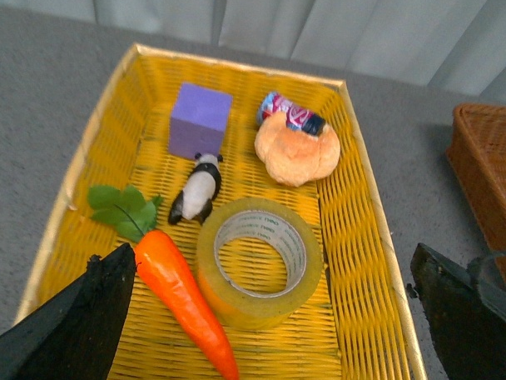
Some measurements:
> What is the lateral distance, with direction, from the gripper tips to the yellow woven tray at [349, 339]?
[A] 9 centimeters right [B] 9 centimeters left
A
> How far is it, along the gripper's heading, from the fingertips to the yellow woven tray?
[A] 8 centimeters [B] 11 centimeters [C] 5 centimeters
B
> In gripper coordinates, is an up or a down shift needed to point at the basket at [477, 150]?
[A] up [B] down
B
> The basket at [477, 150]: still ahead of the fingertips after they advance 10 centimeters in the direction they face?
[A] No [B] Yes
B
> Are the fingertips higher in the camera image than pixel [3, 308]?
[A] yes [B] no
A
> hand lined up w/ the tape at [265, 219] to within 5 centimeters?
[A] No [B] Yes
A
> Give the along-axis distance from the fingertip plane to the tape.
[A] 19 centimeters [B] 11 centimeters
A
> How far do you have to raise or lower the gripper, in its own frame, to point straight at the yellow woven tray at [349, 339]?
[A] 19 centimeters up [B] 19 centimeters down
B
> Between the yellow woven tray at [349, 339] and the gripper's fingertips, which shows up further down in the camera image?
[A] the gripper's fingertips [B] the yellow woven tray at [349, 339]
B
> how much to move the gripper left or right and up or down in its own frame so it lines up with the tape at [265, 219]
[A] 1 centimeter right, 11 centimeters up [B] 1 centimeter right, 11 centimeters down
B
